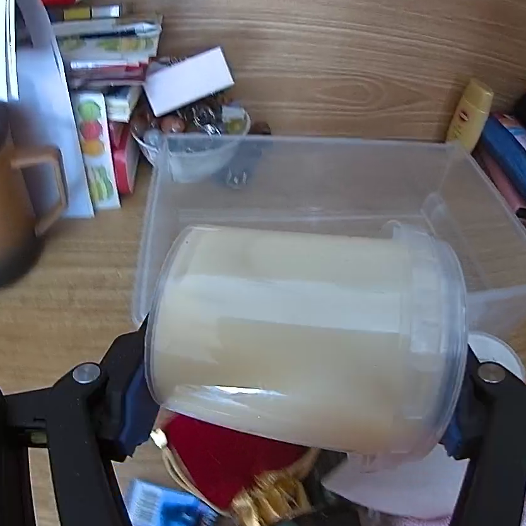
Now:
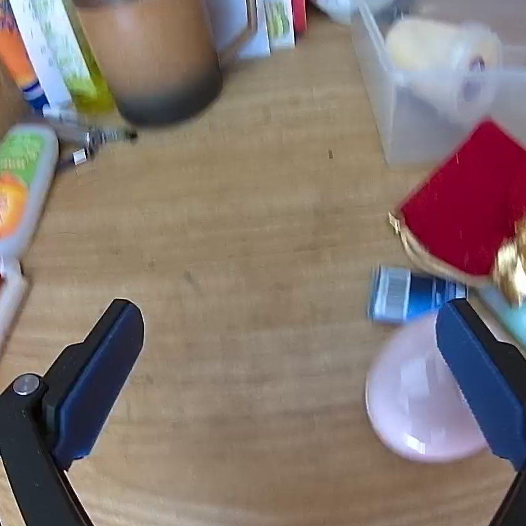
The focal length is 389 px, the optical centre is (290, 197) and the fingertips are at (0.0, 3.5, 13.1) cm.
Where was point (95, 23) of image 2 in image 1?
out of view
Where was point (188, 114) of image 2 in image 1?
[5, 282]
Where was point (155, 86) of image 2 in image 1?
out of view
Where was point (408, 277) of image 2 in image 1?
[160, 493]
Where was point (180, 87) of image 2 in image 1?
out of view
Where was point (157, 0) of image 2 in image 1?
out of view
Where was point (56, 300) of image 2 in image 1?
out of view
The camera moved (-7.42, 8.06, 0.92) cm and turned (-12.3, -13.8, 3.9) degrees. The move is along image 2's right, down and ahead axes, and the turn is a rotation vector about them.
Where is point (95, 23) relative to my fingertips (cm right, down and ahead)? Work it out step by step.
Match in image 1: out of view, so can't triangulate
Depth by eye ≈ 19.9 cm
Right of the camera ≈ -11.9 cm
Down from the camera ≈ -10.7 cm
From the fingertips = (right, down, depth) - fingertips = (-11.9, -10.7, 19.9) - (0.0, 3.5, 13.1) = (-11.9, -14.2, 6.8) cm
If I closed now, would that point be between the fingertips? no
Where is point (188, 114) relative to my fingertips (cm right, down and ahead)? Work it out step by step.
Match in image 1: (5, 282)
Lens distortion: too large to triangulate
Depth by eye ≈ 26.9 cm
Right of the camera ≈ -7.3 cm
Down from the camera ≈ -6.0 cm
From the fingertips = (right, down, depth) - fingertips = (-7.3, -6.0, 26.9) - (0.0, 3.5, 13.1) = (-7.3, -9.5, 13.8) cm
If I closed now, would that point be between the fingertips? no
